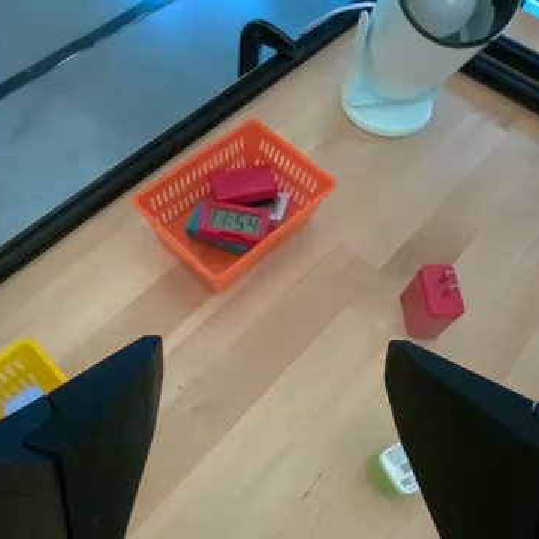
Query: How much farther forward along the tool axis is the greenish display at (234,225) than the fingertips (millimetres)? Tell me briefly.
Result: Estimated 336 mm.
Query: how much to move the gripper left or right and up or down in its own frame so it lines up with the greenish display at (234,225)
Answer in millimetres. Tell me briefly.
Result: Go 5 mm left and 54 mm down.
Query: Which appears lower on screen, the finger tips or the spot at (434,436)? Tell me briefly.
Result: The spot at (434,436) is lower in the picture.
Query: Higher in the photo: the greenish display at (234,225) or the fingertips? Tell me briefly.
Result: In the photo, the greenish display at (234,225) appears higher than the fingertips.
